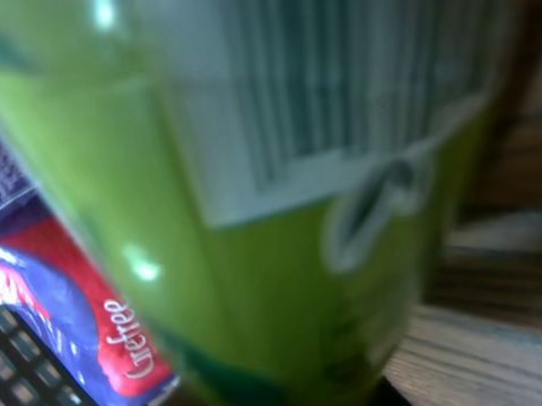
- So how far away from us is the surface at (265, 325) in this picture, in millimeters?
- 52mm, roughly.
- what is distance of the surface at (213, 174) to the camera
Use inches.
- Looks like 1.8in.
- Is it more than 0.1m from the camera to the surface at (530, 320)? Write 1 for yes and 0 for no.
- 0
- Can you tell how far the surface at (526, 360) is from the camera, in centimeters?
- Estimated at 7.6cm.
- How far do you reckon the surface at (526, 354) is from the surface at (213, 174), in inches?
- They're about 3.1in apart.
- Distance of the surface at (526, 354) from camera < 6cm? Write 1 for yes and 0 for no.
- 0
